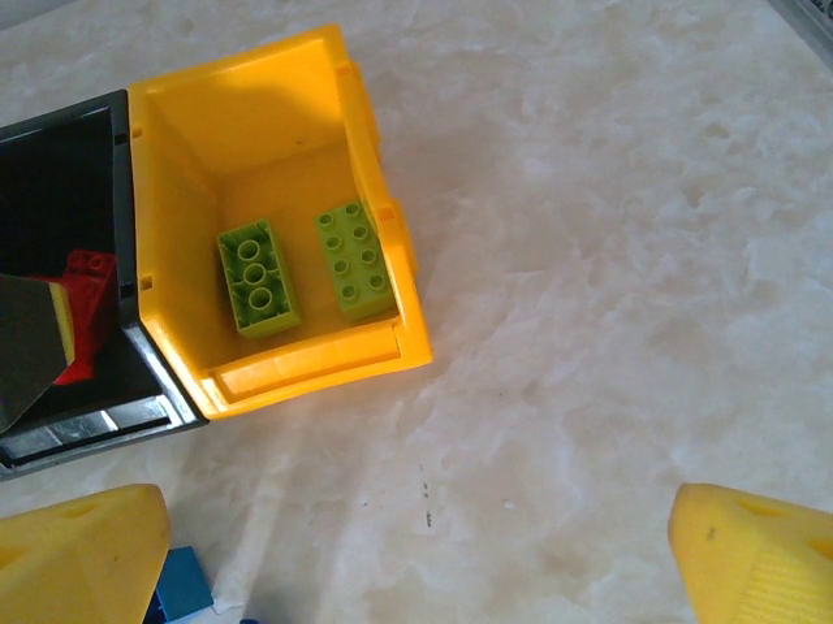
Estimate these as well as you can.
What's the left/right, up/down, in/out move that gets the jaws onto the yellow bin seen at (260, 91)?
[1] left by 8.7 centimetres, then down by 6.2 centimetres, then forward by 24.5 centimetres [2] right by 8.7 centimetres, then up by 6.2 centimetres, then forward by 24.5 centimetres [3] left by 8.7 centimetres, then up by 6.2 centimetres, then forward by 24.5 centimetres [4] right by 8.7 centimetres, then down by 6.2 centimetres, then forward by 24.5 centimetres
[3] left by 8.7 centimetres, then up by 6.2 centimetres, then forward by 24.5 centimetres
